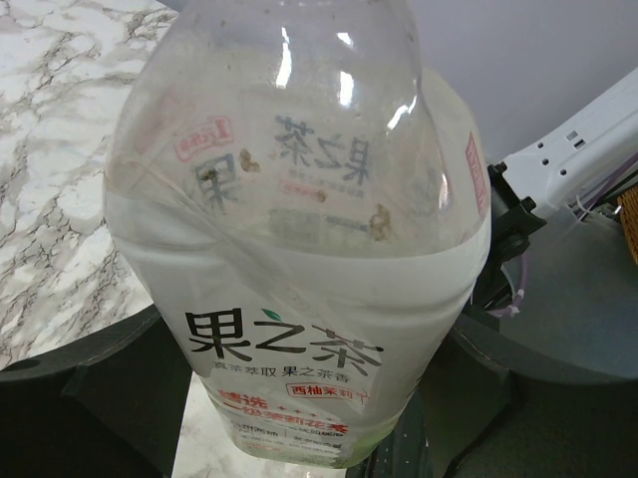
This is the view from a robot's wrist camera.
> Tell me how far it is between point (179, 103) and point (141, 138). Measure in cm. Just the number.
1.0
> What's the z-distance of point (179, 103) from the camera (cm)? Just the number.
7.7
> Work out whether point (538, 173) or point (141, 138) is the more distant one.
point (538, 173)
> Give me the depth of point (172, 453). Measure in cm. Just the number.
11.6
